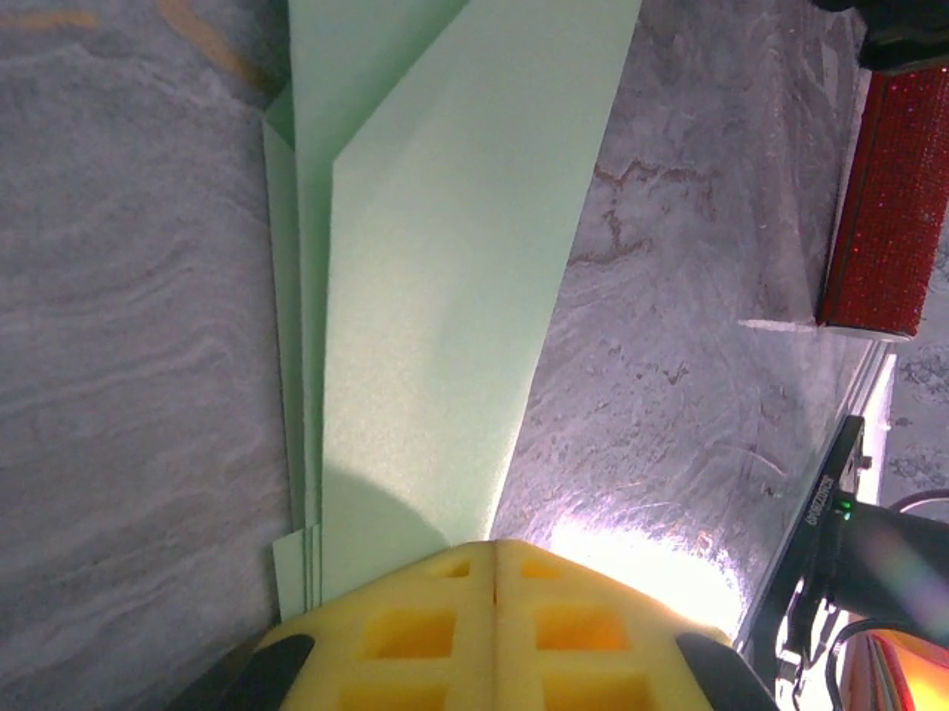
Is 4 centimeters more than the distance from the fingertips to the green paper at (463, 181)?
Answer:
Nope.
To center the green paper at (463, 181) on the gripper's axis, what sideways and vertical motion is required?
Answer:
Left 0.4 centimeters / up 5.9 centimeters.
